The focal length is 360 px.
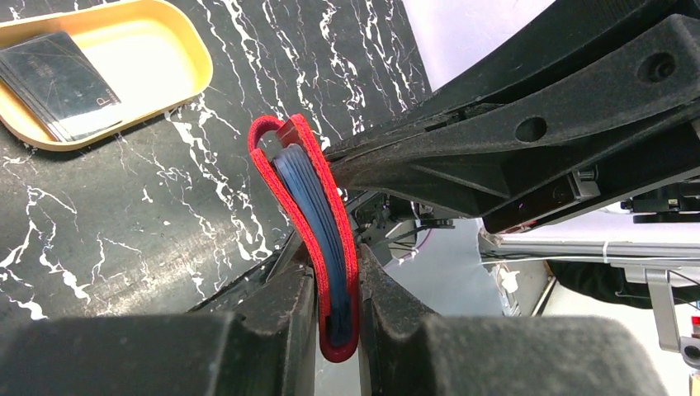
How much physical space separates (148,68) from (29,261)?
0.715 ft

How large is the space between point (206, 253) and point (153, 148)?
0.424 feet

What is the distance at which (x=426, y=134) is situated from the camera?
12.9 centimetres

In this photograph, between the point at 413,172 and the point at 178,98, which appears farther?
the point at 178,98

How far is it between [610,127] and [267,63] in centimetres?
45.7

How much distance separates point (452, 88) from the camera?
0.425ft

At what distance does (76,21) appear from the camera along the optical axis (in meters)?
0.319

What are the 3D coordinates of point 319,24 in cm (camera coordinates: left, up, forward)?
(3.7, 27.8, 55.6)

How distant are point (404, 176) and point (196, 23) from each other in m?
0.395

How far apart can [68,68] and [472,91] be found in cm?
35.2

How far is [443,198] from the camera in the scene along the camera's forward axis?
160 millimetres

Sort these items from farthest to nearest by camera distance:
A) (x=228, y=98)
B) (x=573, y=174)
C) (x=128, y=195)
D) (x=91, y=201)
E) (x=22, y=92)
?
(x=228, y=98), (x=128, y=195), (x=91, y=201), (x=22, y=92), (x=573, y=174)

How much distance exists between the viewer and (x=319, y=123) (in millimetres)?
541

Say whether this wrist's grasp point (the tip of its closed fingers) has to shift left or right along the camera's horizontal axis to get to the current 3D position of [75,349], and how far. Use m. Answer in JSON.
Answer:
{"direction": "left", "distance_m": 0.021}

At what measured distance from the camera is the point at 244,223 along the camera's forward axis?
447 mm

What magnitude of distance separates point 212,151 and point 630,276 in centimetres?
77.5

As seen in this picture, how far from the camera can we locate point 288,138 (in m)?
0.115

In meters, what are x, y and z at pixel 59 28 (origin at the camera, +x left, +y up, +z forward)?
(0.252, 0.153, 0.312)

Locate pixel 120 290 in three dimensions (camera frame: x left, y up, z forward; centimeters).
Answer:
(22.1, -8.9, 35.0)

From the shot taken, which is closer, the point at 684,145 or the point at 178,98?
the point at 684,145

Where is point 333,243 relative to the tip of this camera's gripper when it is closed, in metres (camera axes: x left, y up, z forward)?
(0.001, 0.005, -0.041)

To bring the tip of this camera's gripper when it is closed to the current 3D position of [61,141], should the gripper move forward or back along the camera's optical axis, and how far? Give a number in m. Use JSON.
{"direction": "forward", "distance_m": 0.159}

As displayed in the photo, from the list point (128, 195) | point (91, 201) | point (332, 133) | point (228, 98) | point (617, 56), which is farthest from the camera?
point (332, 133)

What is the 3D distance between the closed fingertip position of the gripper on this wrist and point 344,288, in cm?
4.2

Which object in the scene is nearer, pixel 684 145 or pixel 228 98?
pixel 684 145

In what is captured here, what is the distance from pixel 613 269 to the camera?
1.316 meters

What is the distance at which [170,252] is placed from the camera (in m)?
0.384
